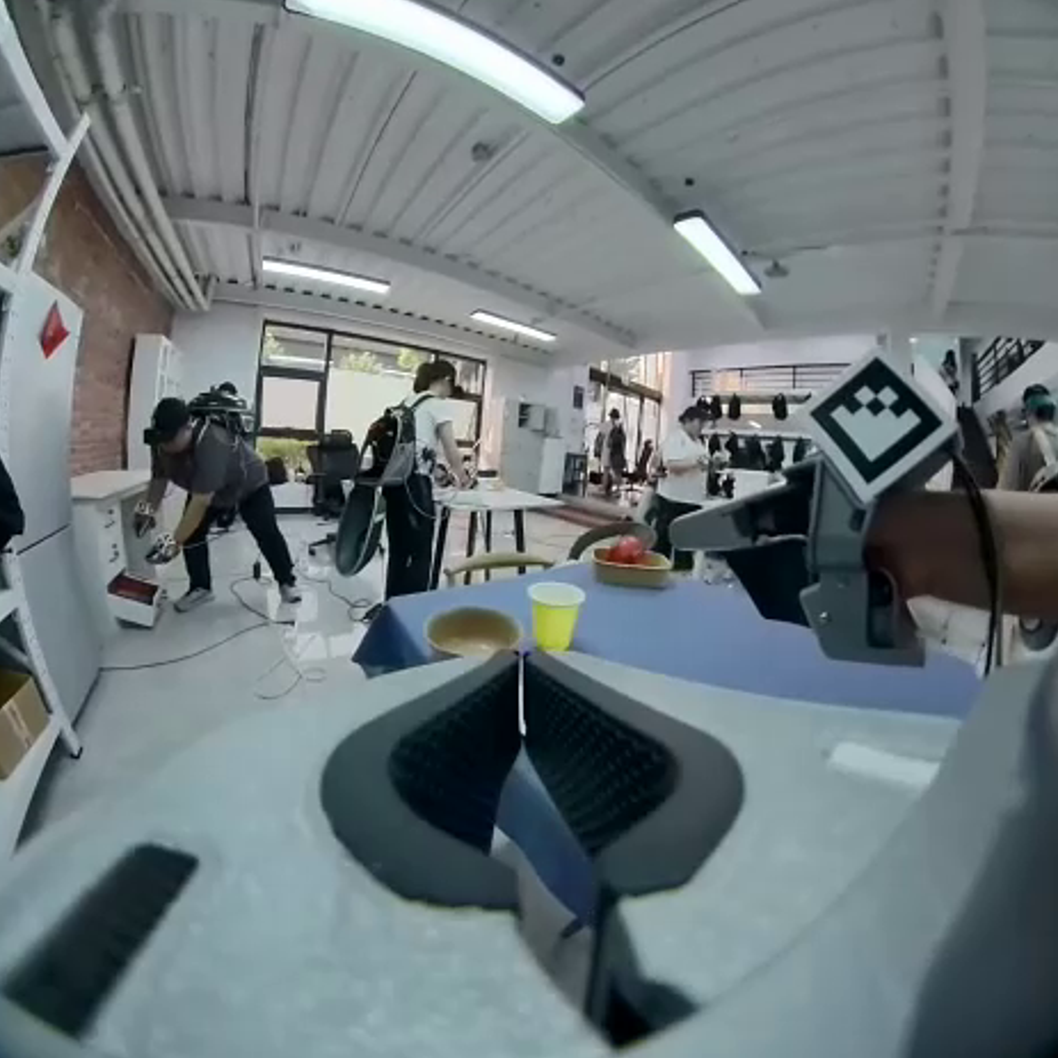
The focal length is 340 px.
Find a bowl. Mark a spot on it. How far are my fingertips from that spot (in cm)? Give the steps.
Where the fingertips would meet: at (543, 642), depth ~ 11.0 cm
Bowl: at (471, 636), depth ~ 42.7 cm
Ahead = object depth - fingertip depth = 42.7 - 11.0 = 31.7 cm
Right of the fingertips ~ -7.1 cm
Down from the fingertips ~ 14.6 cm
Distance = sqrt(ahead**2 + right**2 + down**2) = sqrt(31.7**2 + (-7.1)**2 + 14.6**2) = 35.6 cm
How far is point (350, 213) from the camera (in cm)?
223.9
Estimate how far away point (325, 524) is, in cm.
372.5
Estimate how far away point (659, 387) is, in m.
5.224
